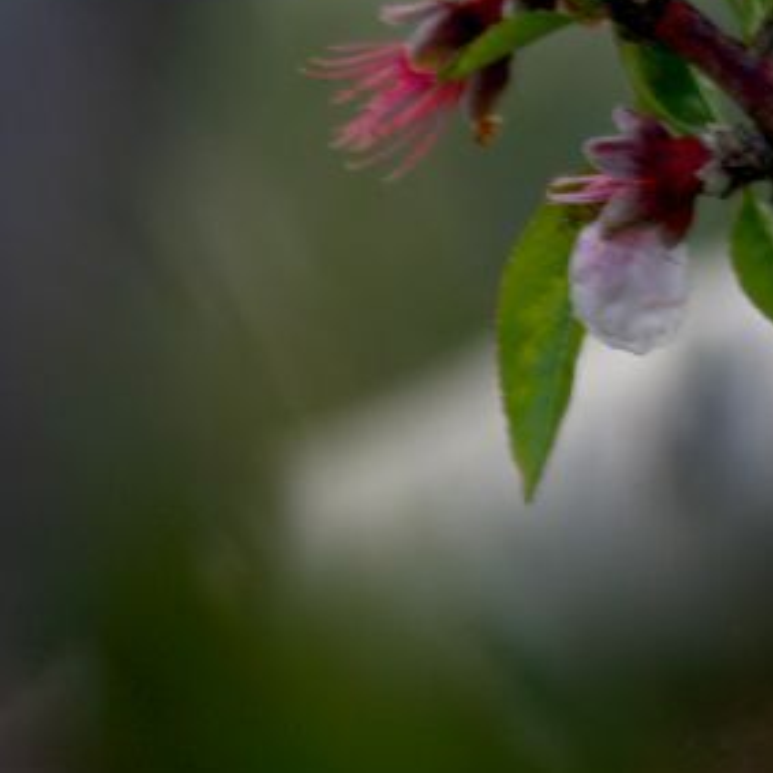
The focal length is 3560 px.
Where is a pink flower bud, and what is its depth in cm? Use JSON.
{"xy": [635, 230], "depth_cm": 31.1}
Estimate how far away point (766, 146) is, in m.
0.315
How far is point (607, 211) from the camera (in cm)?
31.1
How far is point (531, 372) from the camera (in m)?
0.324
